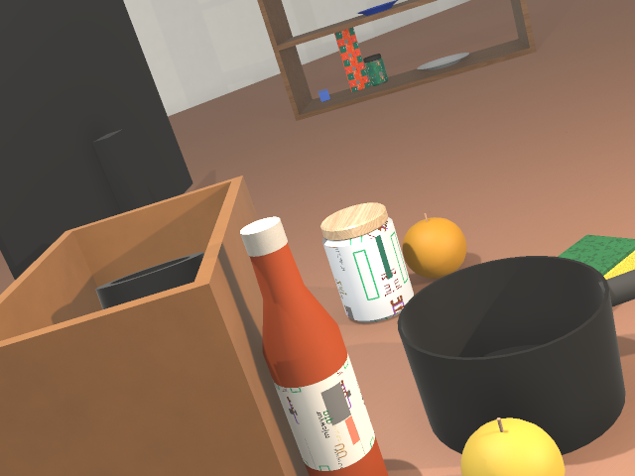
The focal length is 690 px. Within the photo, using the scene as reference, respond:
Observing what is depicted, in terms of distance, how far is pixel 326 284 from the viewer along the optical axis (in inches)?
38.17

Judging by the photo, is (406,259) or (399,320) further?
(406,259)

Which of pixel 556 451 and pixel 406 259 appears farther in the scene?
pixel 406 259

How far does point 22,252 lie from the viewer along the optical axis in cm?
72.4

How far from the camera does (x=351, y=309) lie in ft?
2.689

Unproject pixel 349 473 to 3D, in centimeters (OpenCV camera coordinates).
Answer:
(2.4, 17.7, 52.2)

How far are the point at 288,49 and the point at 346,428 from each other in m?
2.162

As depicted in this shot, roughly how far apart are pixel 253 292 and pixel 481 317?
0.740 feet

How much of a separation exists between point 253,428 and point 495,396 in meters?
0.177

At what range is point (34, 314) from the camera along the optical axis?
1.962ft

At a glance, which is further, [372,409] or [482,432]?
[372,409]

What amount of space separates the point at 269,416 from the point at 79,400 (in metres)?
0.131

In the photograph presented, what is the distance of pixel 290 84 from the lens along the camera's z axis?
2407 millimetres

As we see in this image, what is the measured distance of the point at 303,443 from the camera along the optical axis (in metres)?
0.523

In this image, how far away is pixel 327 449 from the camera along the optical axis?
51.5 centimetres

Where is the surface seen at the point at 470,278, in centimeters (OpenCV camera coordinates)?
(14.3, 3.8, 64.9)

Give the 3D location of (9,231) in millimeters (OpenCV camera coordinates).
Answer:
(-316, -7, 712)

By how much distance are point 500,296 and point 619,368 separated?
0.136 meters

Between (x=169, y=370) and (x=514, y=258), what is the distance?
0.336m

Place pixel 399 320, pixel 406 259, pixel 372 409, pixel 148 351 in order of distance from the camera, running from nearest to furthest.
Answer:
1. pixel 148 351
2. pixel 399 320
3. pixel 372 409
4. pixel 406 259

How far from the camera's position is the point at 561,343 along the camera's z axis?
0.490 m

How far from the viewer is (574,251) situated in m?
0.735

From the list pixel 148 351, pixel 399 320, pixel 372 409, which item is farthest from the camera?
pixel 372 409
